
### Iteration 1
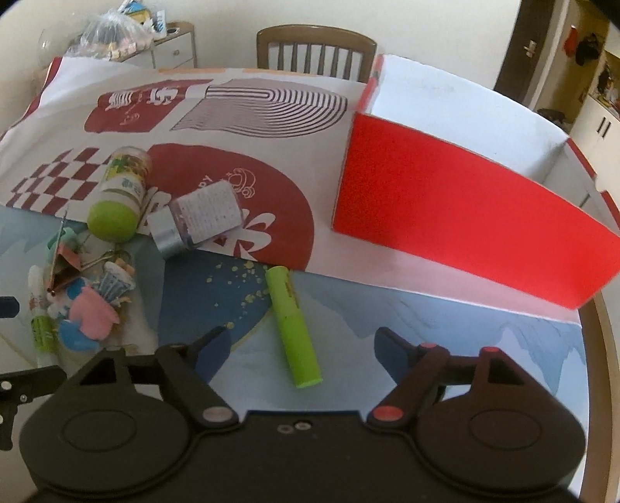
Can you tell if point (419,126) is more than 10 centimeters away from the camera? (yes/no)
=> Yes
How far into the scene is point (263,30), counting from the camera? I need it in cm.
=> Somewhere near 80.0 centimeters.

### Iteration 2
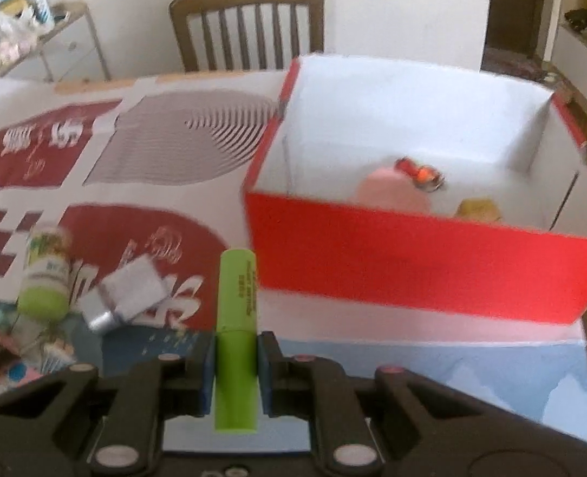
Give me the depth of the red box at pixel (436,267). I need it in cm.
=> About 26.1 centimeters.

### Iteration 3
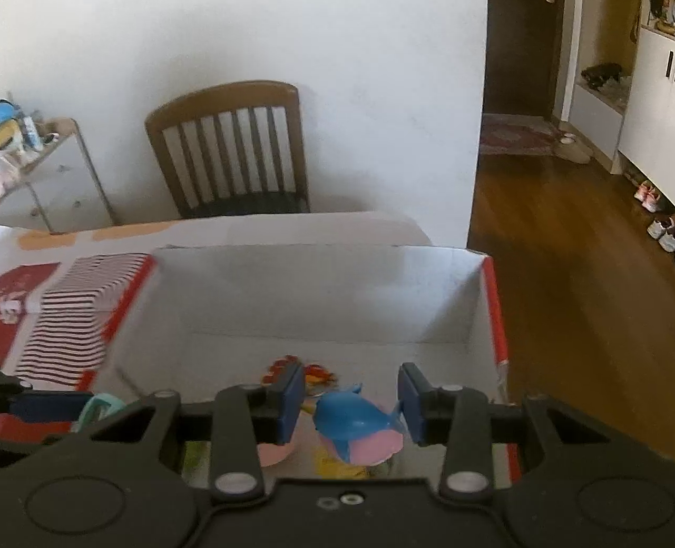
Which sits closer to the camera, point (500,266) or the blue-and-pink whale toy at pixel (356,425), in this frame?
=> The blue-and-pink whale toy at pixel (356,425) is nearer.
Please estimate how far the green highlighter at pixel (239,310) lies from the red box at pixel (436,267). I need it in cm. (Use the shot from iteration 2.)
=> About 16.6 centimeters.
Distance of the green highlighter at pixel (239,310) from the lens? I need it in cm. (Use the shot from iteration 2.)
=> Roughly 14.2 centimeters.
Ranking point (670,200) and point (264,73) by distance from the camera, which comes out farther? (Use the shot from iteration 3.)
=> The farther one is point (670,200).
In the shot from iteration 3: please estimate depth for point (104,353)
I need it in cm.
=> About 24.6 centimeters.
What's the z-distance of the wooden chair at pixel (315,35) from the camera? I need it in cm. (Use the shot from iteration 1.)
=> Roughly 83.8 centimeters.
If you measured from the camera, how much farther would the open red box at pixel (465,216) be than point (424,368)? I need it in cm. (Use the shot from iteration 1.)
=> It's 10.0 centimeters farther away.
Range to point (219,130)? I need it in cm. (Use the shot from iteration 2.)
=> I'd estimate 47.5 centimeters.
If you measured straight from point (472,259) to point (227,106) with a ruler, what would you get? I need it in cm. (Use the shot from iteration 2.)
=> Around 37.6 centimeters.
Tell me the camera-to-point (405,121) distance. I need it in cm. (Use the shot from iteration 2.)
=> 41.0 centimeters or so.
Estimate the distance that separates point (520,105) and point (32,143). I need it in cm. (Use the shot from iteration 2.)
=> They're about 64.5 centimeters apart.
